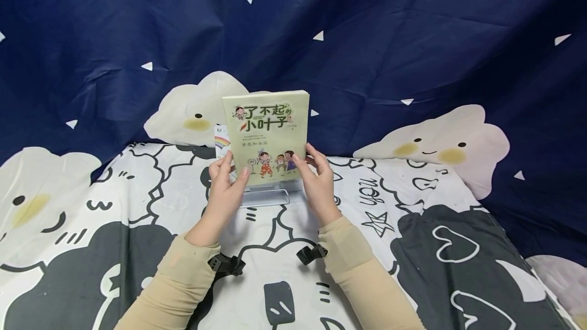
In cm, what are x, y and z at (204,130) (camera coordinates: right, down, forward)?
(-25.1, -11.5, 65.6)

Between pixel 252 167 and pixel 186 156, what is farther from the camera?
pixel 186 156

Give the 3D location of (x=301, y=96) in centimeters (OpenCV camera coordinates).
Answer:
(2.3, -13.1, 38.1)

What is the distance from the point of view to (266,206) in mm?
541

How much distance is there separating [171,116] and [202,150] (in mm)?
138

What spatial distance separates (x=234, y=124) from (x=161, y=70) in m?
0.291

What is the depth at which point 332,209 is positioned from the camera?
36.6 centimetres

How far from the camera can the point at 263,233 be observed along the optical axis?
48.5 cm

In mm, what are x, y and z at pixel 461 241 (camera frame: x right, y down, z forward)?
(396, 196, 500)

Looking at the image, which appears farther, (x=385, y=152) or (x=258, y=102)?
(x=385, y=152)

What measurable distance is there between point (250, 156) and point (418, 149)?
21.40 inches

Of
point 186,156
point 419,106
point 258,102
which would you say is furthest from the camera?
point 186,156

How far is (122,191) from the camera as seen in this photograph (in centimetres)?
54.0

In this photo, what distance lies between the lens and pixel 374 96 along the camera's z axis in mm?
536

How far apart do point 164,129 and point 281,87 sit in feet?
1.243

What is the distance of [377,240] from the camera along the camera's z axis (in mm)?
489

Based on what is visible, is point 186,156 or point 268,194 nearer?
point 268,194

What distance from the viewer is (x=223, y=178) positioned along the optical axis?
0.367 metres

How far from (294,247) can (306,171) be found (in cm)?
20.4

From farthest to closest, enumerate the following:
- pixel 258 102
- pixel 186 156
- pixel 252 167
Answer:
pixel 186 156, pixel 252 167, pixel 258 102

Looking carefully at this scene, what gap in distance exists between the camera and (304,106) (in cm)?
39.0

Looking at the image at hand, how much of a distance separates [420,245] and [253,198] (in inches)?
15.85

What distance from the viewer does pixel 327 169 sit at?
0.389 metres
